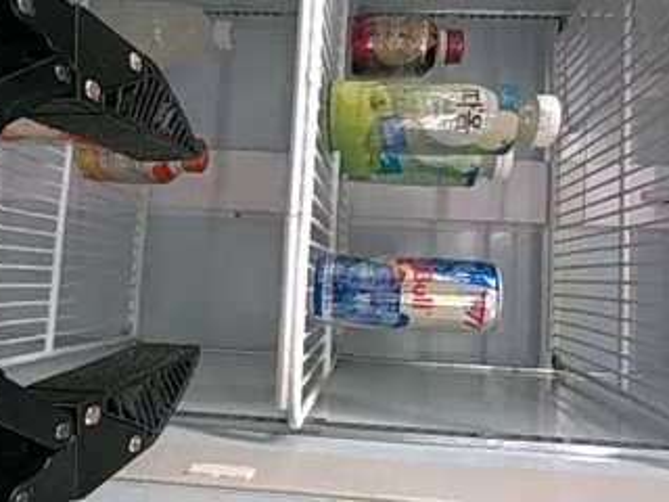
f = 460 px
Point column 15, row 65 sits 12 cm from the camera.
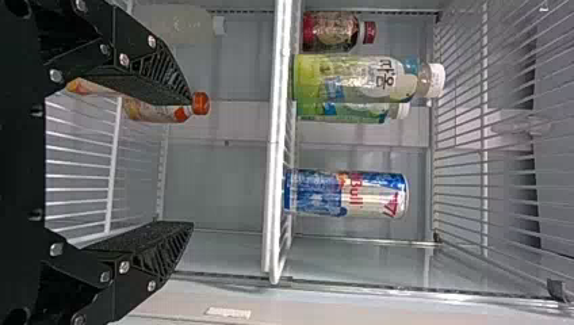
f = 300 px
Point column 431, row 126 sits 59 cm from the camera.
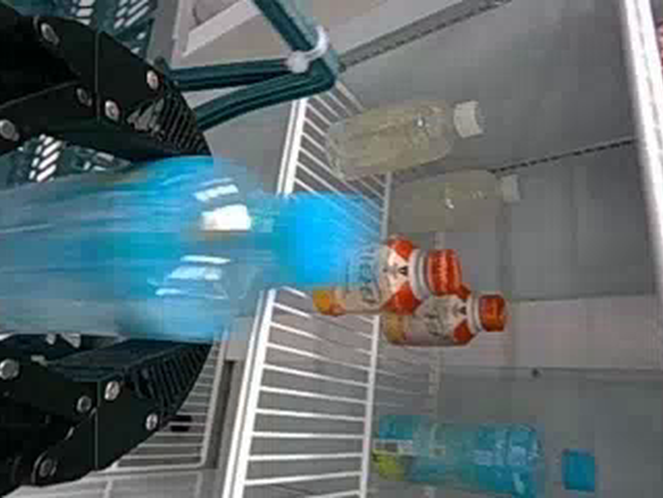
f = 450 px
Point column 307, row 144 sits 45 cm from the camera.
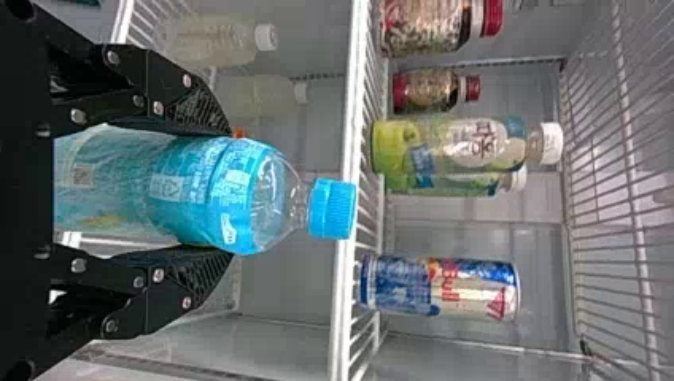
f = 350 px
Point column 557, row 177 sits 55 cm from the camera.
